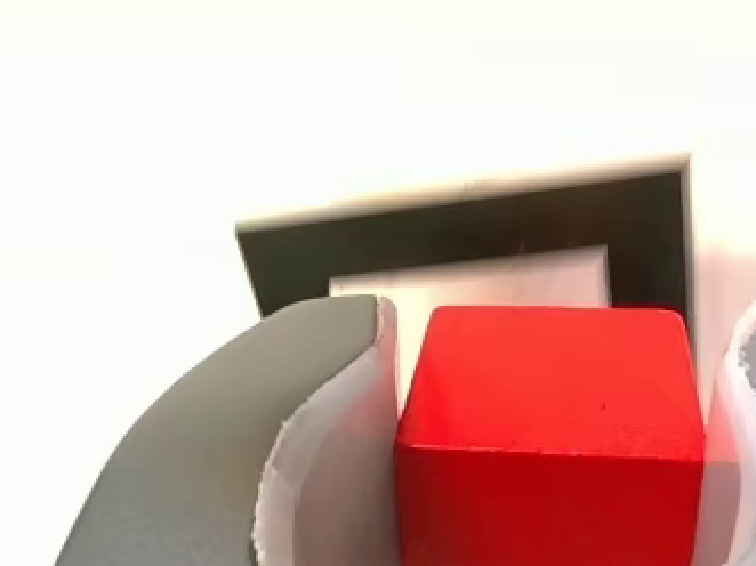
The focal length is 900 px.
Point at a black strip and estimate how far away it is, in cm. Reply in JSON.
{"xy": [638, 217], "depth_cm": 18.4}
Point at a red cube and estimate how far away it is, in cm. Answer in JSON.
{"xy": [510, 512], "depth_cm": 11.5}
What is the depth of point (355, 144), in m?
0.18
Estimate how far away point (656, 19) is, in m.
0.16
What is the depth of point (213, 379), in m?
0.10
